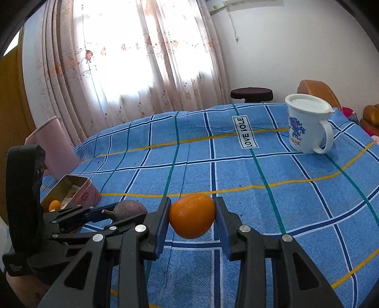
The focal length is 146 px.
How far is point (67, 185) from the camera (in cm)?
27.7
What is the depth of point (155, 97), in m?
1.302
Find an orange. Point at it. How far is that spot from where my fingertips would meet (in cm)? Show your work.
Where the fingertips would meet: at (192, 203), depth ≈ 12.9 cm
Orange: at (192, 216), depth ≈ 9.8 cm
Ahead = object depth − fingertip depth = 9.8 − 12.9 = -3.1 cm
Right of the fingertips ≈ 0.0 cm
Down from the fingertips ≈ 0.1 cm
Straight-line distance = √(ahead² + right² + down²) = √((-3.1)² + 0.0² + 0.1²) = 3.1 cm
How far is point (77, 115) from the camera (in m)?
0.804
